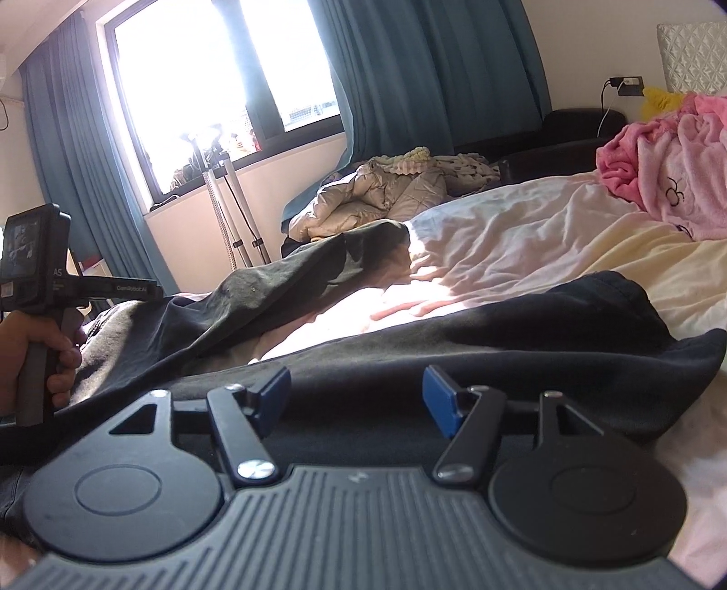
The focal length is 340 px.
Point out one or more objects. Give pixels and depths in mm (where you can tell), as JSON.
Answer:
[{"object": "pink blanket", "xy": [672, 168]}, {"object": "beige puffer jacket", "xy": [363, 200], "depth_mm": 1250}, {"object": "dark sofa", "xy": [572, 136]}, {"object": "bright window", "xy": [204, 77]}]

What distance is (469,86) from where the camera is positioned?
1.454 m

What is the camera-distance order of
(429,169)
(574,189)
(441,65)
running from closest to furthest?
(574,189), (429,169), (441,65)

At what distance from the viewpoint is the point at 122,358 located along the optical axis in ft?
1.294

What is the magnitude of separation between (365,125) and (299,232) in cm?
64.3

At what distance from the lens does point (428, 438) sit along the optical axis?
208mm

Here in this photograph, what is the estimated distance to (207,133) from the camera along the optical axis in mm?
1195

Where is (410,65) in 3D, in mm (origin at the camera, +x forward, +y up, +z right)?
(1384, 1119, 271)

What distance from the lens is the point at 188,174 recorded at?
1.792 metres

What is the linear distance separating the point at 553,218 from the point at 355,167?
111.0cm

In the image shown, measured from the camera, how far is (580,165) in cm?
93.7

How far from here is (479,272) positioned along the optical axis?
444mm

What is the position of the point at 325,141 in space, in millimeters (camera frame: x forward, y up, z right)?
(1601, 764, -157)

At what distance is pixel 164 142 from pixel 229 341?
188.5 cm

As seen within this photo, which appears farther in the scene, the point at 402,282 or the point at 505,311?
the point at 402,282

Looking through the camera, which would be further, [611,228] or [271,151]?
[271,151]

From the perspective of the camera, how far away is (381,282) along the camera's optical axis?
48.9 centimetres

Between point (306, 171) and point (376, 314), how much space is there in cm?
143.6
